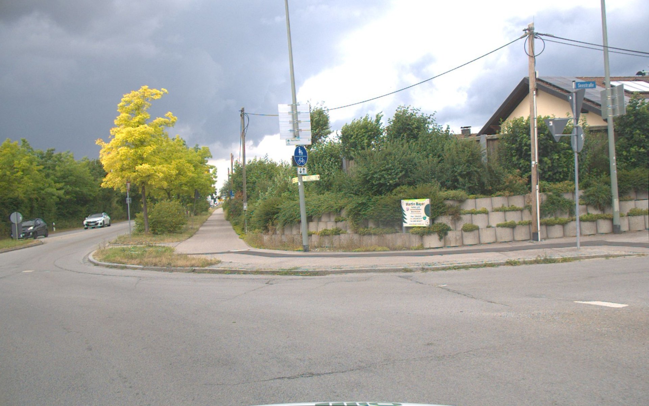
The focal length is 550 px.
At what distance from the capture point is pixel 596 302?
284 inches

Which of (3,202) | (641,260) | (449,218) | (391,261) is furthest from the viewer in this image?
(3,202)

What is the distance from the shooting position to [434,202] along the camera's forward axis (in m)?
14.9

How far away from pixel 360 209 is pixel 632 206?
766 centimetres

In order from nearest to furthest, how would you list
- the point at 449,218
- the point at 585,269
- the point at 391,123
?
the point at 585,269 → the point at 449,218 → the point at 391,123

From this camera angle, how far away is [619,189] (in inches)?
604

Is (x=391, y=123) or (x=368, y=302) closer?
(x=368, y=302)

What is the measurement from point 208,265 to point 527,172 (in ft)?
31.0

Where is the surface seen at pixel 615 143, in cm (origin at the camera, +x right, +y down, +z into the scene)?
(784, -146, 1497)

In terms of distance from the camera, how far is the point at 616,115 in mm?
16351

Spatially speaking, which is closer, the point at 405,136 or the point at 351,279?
the point at 351,279

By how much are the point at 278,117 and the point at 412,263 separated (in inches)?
262

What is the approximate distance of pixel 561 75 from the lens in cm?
3499

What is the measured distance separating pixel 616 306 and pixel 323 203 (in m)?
12.3

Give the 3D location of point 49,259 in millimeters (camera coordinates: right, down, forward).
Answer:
(-9842, 2002, 19146)

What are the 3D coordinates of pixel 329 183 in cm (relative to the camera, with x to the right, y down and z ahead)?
(-3, -59, 2117)

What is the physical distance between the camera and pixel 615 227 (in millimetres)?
15170

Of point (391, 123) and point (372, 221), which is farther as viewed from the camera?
point (391, 123)

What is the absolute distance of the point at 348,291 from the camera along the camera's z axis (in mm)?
9304

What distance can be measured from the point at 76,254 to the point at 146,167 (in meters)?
6.71

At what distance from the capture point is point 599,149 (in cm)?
1612

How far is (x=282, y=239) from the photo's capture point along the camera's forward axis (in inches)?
773

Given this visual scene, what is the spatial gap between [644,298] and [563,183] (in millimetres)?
8665
